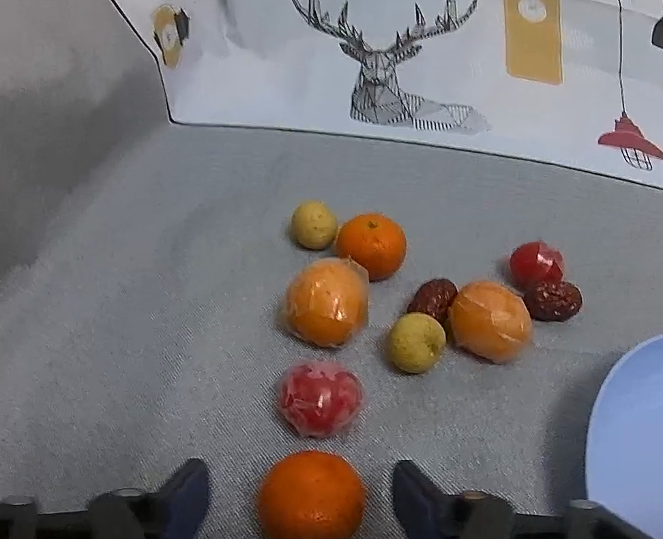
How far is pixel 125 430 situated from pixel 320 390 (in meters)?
0.085

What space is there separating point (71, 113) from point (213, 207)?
0.111 m

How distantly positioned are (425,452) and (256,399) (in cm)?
7.5

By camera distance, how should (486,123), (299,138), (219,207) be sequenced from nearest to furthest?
(219,207) < (299,138) < (486,123)

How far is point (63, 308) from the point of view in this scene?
24.7 cm

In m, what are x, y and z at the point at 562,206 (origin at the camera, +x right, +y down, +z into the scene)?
(0.169, -0.051, 0.347)

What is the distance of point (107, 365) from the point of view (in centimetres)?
22.0

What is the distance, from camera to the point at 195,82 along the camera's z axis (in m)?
0.446

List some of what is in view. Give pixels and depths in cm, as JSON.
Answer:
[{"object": "grey cloth", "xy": [46, 301], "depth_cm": 25.0}, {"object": "bare mandarin", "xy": [312, 503], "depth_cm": 14.3}, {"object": "wrapped red fruit", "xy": [320, 400], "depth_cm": 18.5}]

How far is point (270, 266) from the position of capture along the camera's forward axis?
27.9cm

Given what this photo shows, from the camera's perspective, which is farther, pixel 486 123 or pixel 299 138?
pixel 486 123

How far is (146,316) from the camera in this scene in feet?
0.807

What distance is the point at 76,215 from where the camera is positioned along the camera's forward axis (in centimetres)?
30.0

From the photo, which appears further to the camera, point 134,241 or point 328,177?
point 328,177

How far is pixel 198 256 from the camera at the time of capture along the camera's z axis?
284 mm

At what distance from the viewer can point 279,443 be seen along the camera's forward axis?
0.193m

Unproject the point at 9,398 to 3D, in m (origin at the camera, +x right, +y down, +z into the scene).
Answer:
(-0.151, 0.055, 0.198)

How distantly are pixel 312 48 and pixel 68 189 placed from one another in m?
0.298
